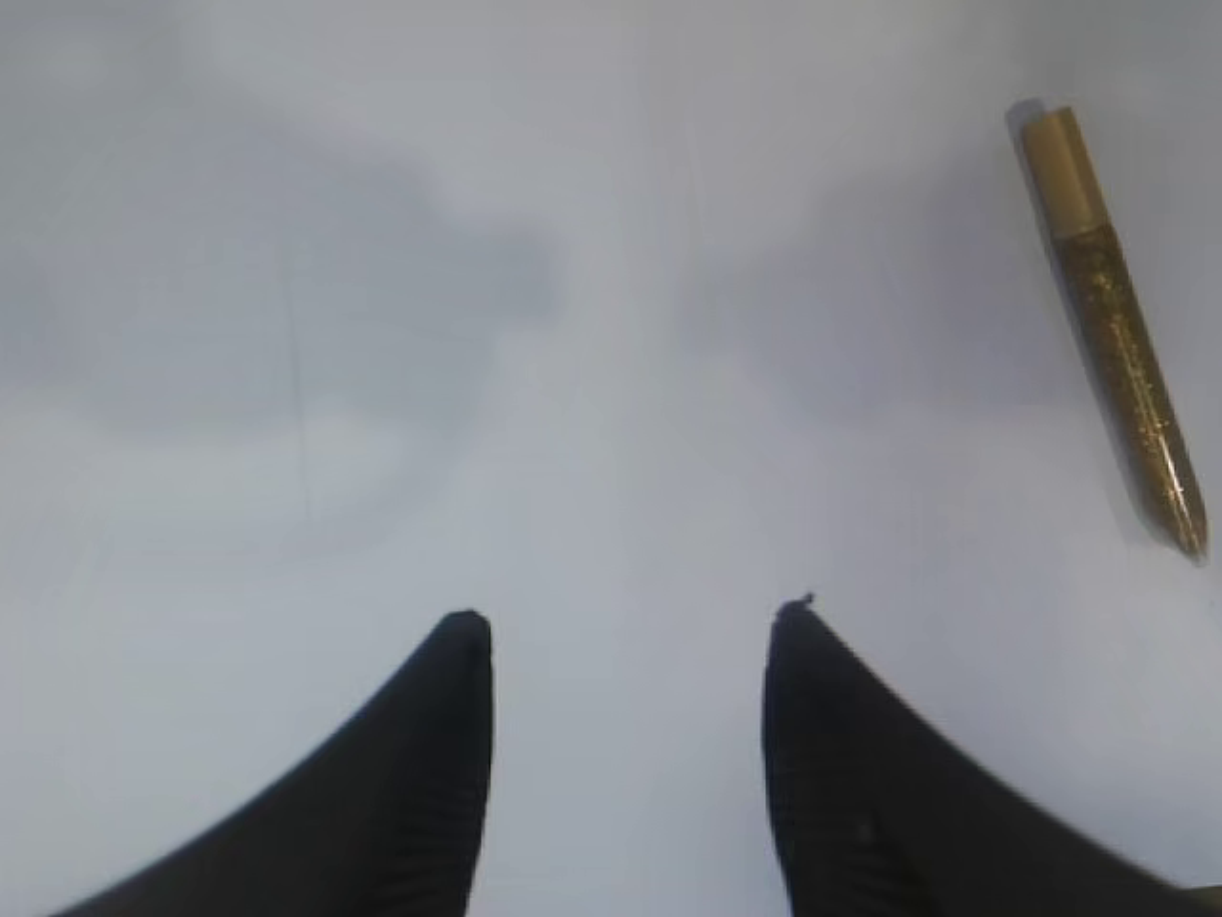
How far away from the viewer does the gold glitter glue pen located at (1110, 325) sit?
Close to 246 mm.

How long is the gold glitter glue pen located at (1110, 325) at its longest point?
close to 121 mm

